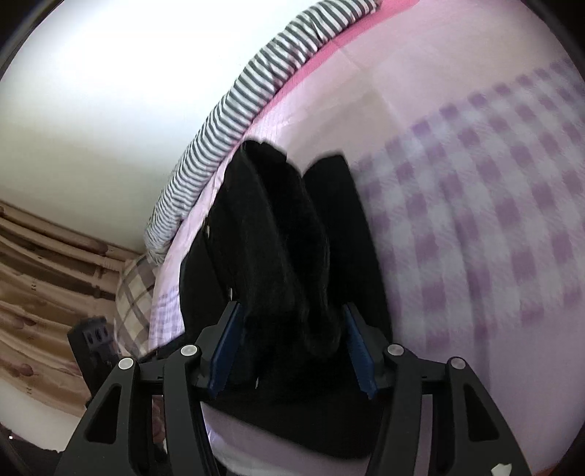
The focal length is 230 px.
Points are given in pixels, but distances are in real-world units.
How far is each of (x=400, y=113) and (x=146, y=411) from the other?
0.230m

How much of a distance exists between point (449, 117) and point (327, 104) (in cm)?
15.7

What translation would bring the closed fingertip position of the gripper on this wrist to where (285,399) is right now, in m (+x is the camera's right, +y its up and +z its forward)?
(-0.005, -0.068, 0.001)

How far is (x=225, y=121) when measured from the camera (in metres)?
0.416

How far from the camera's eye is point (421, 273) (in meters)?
0.101

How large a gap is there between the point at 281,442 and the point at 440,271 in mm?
160

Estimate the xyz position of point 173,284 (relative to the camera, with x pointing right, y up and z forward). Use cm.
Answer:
(-29.7, -9.1, 50.7)

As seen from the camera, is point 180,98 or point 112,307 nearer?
point 180,98

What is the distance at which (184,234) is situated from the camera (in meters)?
0.575

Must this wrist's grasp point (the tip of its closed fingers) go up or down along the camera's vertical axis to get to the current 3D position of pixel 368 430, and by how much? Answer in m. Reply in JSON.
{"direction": "down", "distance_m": 0.060}

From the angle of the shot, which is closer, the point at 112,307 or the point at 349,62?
the point at 349,62

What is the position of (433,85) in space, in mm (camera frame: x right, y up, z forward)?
(113, 130, 117)

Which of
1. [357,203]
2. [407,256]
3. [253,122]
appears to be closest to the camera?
[407,256]

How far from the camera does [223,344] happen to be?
83 mm

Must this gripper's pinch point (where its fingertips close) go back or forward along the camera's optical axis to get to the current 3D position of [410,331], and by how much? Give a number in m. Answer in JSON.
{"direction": "back", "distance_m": 0.034}

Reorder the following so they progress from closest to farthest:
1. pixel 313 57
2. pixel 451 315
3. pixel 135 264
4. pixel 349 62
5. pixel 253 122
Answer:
pixel 451 315 → pixel 349 62 → pixel 313 57 → pixel 253 122 → pixel 135 264

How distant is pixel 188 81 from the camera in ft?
1.413

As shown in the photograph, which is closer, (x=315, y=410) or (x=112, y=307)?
(x=315, y=410)

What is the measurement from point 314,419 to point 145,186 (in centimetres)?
92.6

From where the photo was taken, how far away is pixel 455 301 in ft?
0.271

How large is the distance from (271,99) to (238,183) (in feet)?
1.157

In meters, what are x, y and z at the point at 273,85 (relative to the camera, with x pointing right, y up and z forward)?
(-0.036, 0.323, 0.362)

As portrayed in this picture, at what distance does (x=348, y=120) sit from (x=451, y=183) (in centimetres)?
12.7

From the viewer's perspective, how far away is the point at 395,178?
129 mm

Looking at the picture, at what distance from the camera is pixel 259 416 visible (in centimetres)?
14.4

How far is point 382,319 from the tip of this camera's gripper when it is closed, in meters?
0.051

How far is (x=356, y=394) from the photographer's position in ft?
0.331
